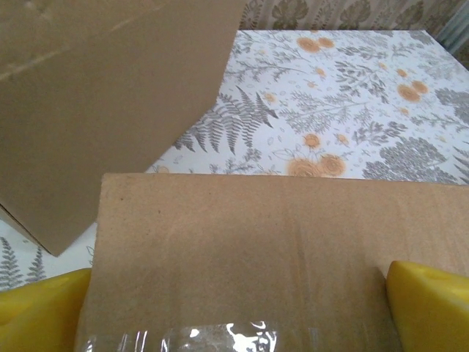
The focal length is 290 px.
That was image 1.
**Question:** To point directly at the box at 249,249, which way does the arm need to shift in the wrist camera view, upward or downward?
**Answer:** Up

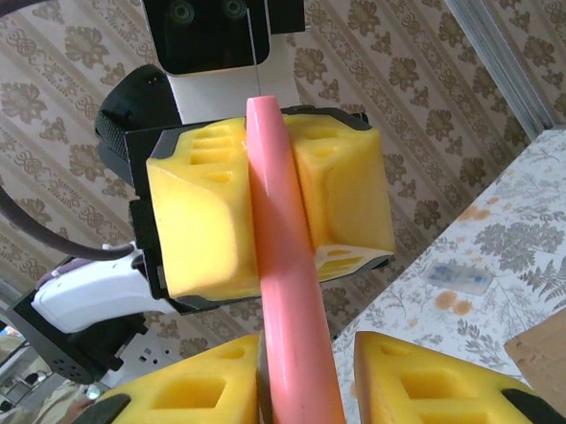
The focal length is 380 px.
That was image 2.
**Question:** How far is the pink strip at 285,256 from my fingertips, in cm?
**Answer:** ~3.6 centimetres

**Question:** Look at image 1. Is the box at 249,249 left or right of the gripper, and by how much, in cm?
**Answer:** Right by 0.2 centimetres

